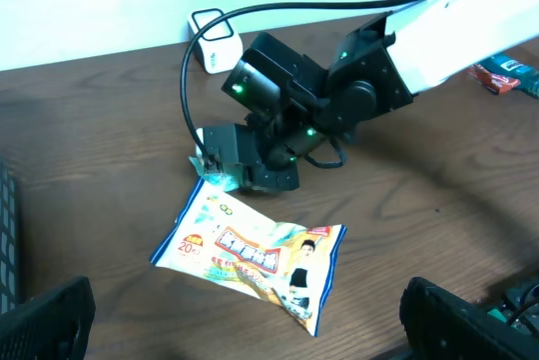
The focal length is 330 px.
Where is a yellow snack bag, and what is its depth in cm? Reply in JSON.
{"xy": [268, 258], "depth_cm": 41.5}
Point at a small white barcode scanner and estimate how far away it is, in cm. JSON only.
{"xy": [219, 51], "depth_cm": 65.0}
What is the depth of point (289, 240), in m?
0.428
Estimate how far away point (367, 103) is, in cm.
28.1
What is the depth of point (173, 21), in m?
0.719
